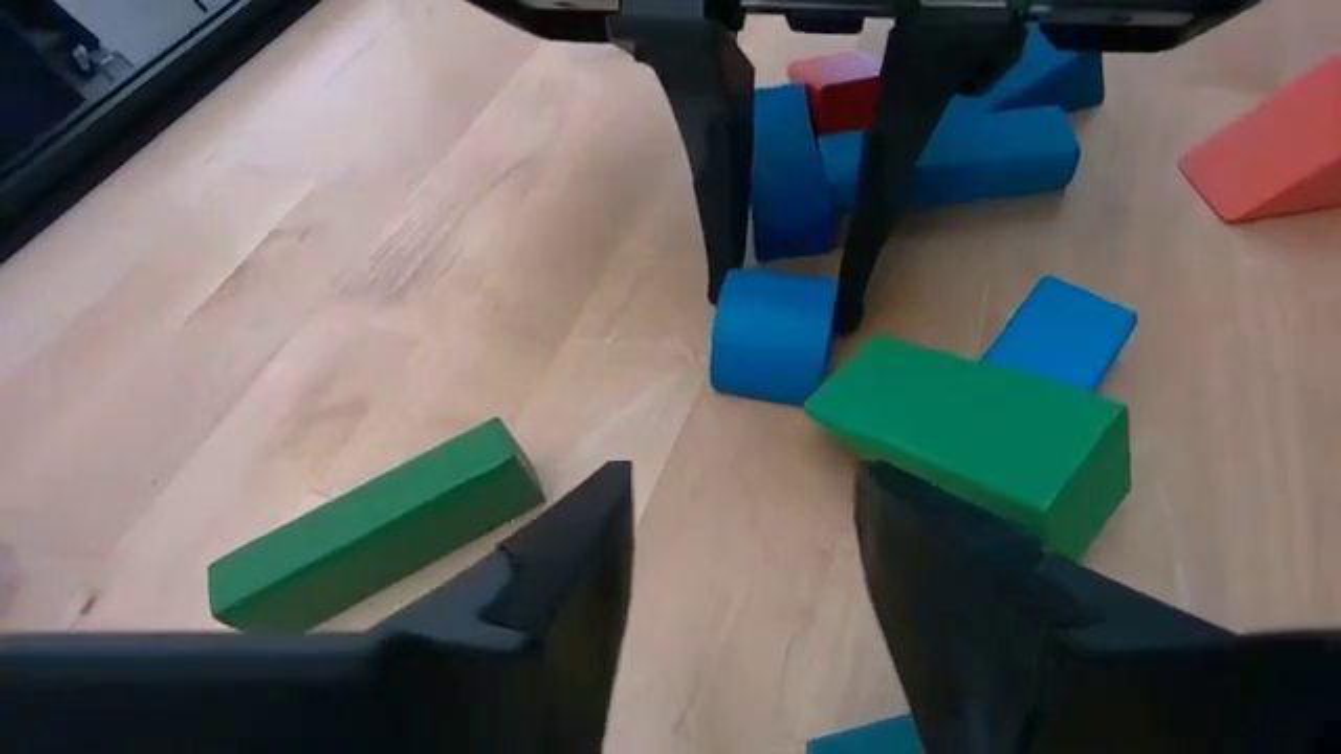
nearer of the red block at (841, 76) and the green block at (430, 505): green block
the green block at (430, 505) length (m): 0.074
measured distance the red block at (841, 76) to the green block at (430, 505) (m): 0.185
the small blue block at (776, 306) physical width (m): 0.030
